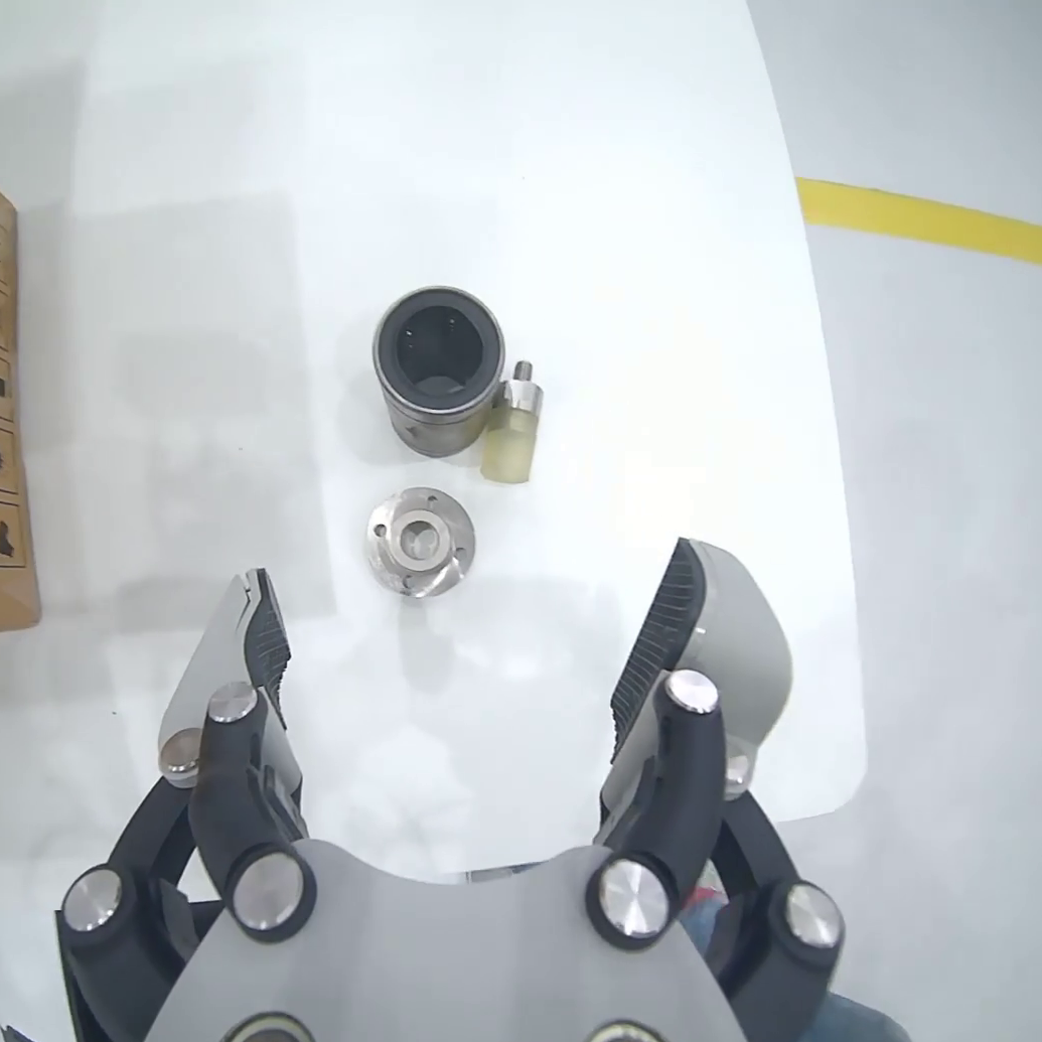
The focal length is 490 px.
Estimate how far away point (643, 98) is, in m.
0.27
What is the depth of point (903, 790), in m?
0.83
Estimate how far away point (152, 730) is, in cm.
24.9
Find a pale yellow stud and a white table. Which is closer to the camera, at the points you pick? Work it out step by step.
Pale yellow stud: pixel (511, 433), depth ≈ 24.2 cm
White table: pixel (584, 201), depth ≈ 27.0 cm
Comparison: 24.2 < 27.0
Answer: pale yellow stud
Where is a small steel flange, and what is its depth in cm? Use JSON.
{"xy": [421, 541], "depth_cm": 24.3}
